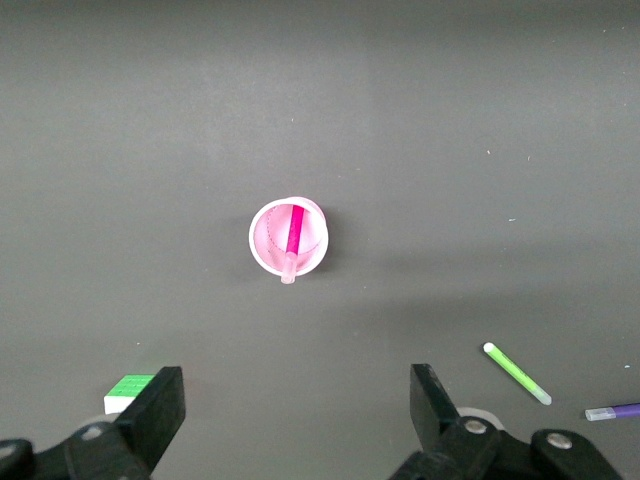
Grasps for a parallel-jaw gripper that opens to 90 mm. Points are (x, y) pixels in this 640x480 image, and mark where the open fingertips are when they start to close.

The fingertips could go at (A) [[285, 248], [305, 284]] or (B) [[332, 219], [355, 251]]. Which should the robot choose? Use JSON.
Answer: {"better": "A", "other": "finger_hits_object"}

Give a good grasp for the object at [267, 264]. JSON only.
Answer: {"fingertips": [[242, 261], [282, 232]]}

